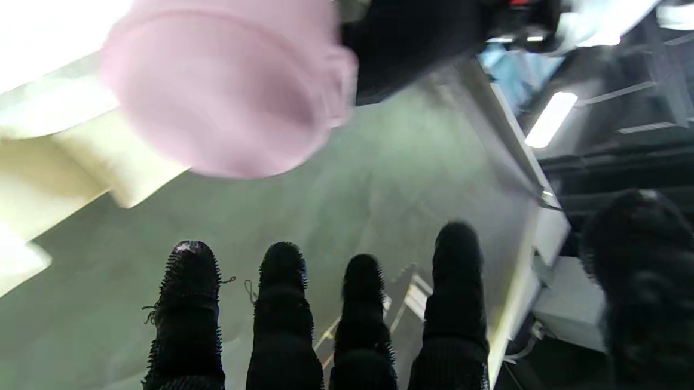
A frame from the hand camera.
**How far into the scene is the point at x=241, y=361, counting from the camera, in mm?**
581 millimeters

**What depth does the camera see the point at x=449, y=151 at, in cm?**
107 centimeters

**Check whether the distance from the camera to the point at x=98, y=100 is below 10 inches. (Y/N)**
N

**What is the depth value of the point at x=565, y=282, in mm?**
2263 millimeters

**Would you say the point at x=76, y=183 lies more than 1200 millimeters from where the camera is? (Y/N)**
N

